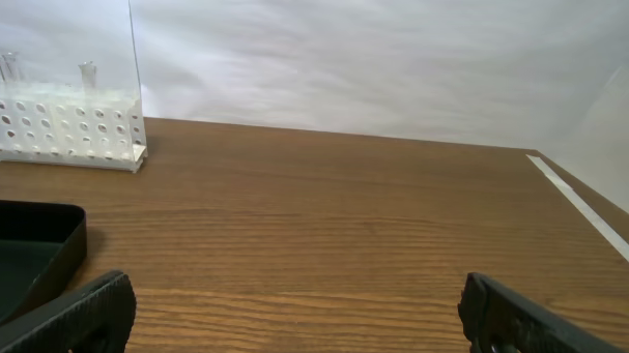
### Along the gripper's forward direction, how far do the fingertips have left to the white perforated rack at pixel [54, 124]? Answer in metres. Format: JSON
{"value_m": 0.299}

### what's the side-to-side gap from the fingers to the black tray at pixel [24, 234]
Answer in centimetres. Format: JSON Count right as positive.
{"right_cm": -27.2}

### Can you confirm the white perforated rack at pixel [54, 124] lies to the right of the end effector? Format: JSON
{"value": false}

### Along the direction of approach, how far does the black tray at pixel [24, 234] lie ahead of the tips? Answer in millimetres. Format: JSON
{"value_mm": 158}

